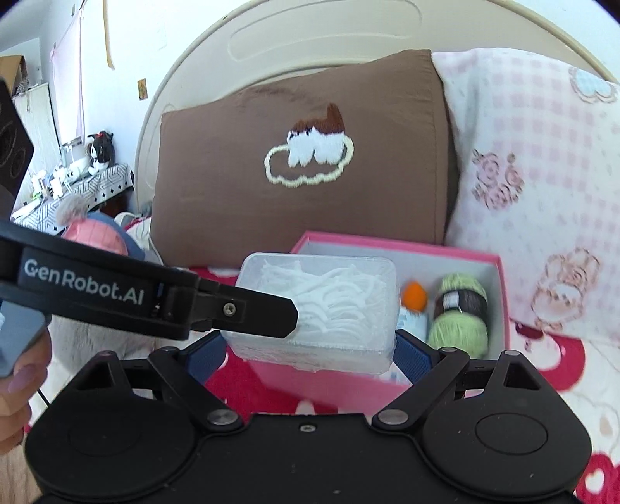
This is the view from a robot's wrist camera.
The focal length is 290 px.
Input: quick q: point 356,151 under 0.2 metres from the cam? (Y/N)
Output: N
Input: Please report the distance between the lens and point 72,226.
Output: 0.39 metres
Input: How far is point 495,157 from me, looking through this camera?
Output: 0.28 metres
Input: Please report the distance between the lens and point 145,168.
Output: 0.88 metres
Input: Can you measure point 493,309 to point 145,168?
Output: 1.08 metres
